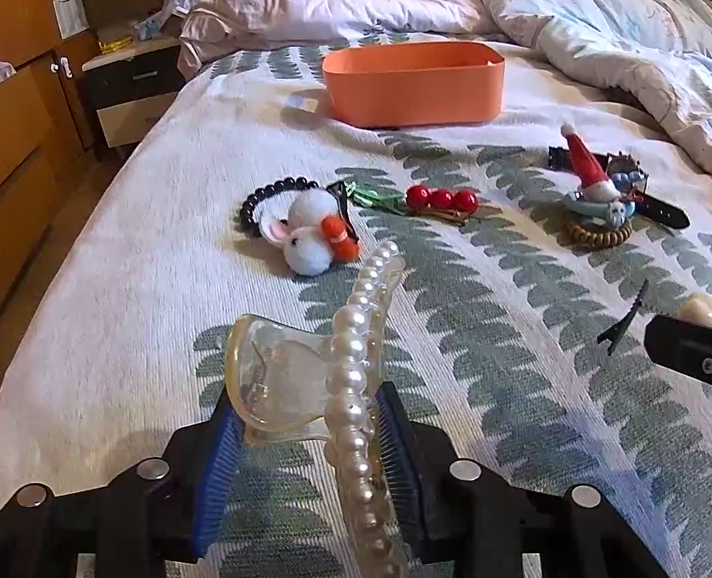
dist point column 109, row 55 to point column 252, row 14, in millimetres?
I get 818 millimetres.

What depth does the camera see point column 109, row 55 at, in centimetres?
Approximately 112.3 centimetres.

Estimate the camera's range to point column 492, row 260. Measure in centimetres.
Approximately 25.5 centimetres.

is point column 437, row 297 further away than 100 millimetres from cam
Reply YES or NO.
YES

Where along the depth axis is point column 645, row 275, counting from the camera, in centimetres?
Its depth is about 22.3 centimetres.

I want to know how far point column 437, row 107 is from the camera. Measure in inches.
Depth: 15.5 inches.

